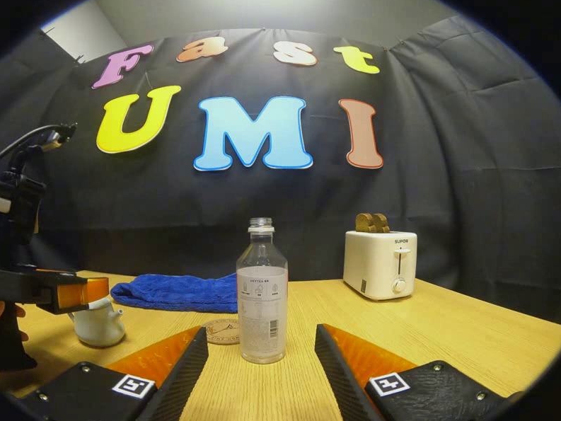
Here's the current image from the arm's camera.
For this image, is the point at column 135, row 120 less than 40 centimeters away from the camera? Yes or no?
no

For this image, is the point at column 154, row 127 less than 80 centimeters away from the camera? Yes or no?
yes

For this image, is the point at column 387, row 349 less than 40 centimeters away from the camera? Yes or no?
yes

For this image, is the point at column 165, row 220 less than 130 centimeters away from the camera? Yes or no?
yes

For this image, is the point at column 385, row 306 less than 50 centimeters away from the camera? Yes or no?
yes

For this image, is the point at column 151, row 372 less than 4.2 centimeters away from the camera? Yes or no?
no

